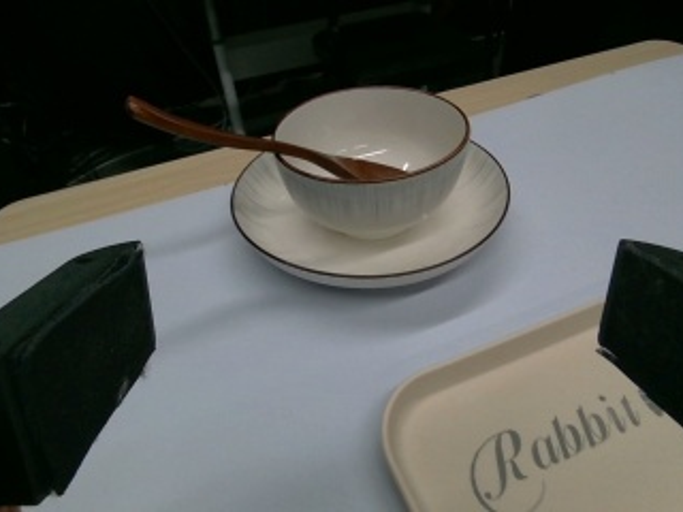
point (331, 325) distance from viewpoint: 26 cm
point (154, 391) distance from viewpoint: 23 cm
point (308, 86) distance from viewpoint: 204 cm
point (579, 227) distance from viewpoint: 30 cm
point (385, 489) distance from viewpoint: 19 cm
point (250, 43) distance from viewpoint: 153 cm
